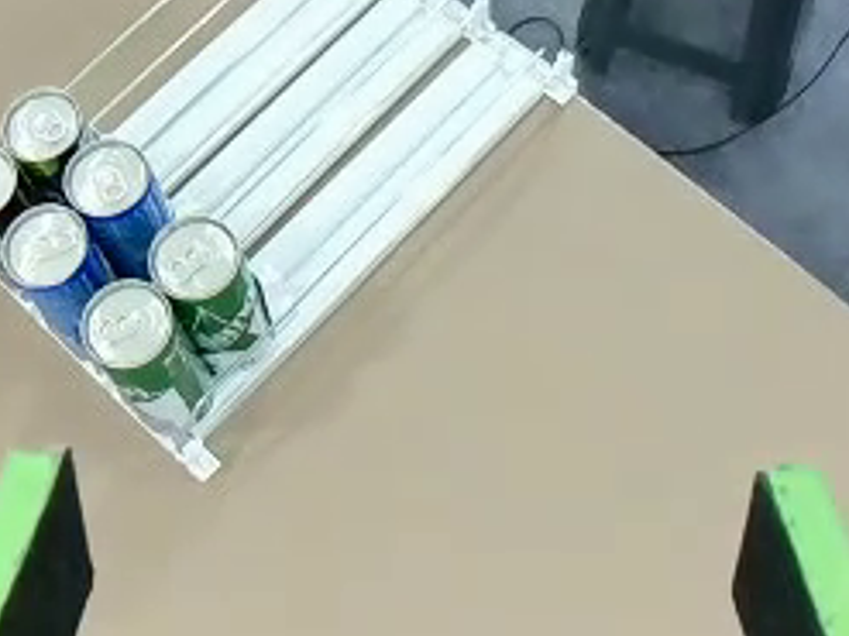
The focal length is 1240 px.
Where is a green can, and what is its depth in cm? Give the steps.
Location: (201, 269)
Endpoints: (174, 309), (245, 266)
Apparent size = sqrt((245 - 174)**2 + (309 - 266)**2) = 83 px
True size ~ 4.6 cm
Depth = focal length * true size / apparent size = 1240 * 4.6 / 83 = 68.7 cm
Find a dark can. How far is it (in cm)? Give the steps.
Location: (46, 252)
Endpoints: (18, 220), (88, 296)
Apparent size = sqrt((88 - 18)**2 + (296 - 220)**2) = 103 px
True size ~ 6.0 cm
Depth = focal length * true size / apparent size = 1240 * 6.0 / 103 = 72.2 cm
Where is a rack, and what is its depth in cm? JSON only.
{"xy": [338, 111], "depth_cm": 87.6}
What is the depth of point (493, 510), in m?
0.739
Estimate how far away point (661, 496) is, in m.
0.736
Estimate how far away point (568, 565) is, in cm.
71.9
